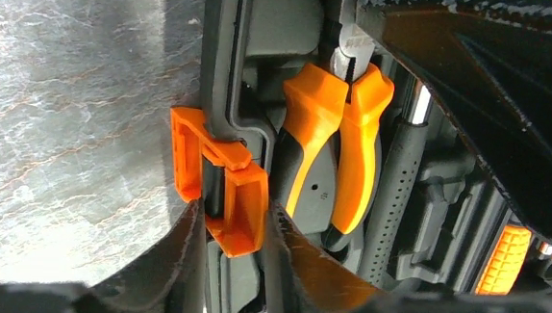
**Question:** does the spot at pixel (233, 74) exceed 8 inches in distance from the camera
Options: No | Yes
**Answer:** No

**Question:** How far from the camera would you say the orange latch near (245, 205) is?
Options: 5 inches | 11 inches | 25 inches
**Answer:** 5 inches

**Question:** Along the viewing direction, how far away is the spot at pixel (416, 82)?
Options: 67 inches | 7 inches | 15 inches | 31 inches
**Answer:** 7 inches

**Question:** How far does the camera sit from the spot at pixel (366, 21)?
Options: 5 inches | 3 inches | 9 inches
**Answer:** 5 inches

**Question:** How distant is the orange latch near (245, 205) from the spot at pixel (416, 82)? Round it.
**Answer:** 4 inches

